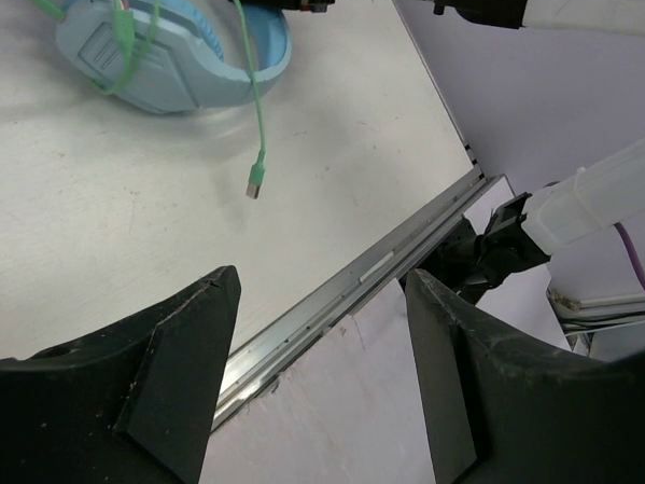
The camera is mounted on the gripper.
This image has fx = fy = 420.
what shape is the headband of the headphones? a curved arc
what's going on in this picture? a gripper with two dark jaws is held over the edge of a pale table that has light blue headphones and a green cable on it, with other robot arm parts nearby.
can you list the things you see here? light blue headphones, a green usb cable, a pale tabletop with a metal edge, dark gripper jaws and some black and white robot arm parts.
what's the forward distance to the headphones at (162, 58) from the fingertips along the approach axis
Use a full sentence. Measured along the approach axis, the fingertips are short of the headphones at (162, 58) by 0.210 m.
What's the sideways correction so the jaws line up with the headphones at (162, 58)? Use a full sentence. The left/right displacement of the headphones at (162, 58) relative to the tool tip is 0.125 m left.
